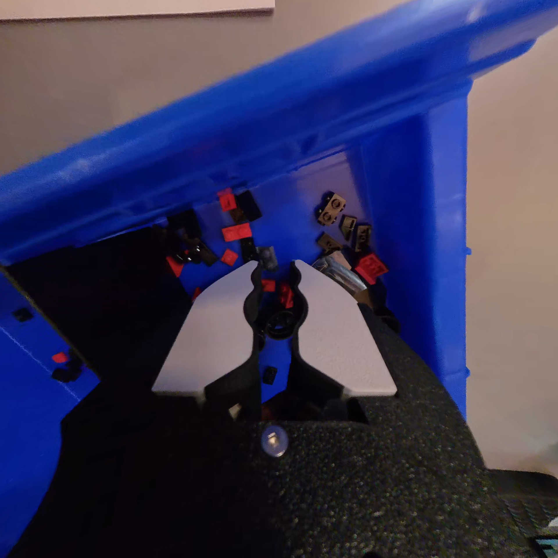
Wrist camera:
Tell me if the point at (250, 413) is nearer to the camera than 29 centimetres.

Yes.

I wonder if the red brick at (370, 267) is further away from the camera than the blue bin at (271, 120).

Yes.

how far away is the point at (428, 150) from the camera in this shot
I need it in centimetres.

8.2 centimetres.

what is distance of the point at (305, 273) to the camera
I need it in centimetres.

11.3 centimetres.

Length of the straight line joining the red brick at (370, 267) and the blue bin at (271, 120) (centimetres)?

11.9 centimetres.

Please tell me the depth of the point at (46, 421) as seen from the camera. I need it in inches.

6.8 inches.

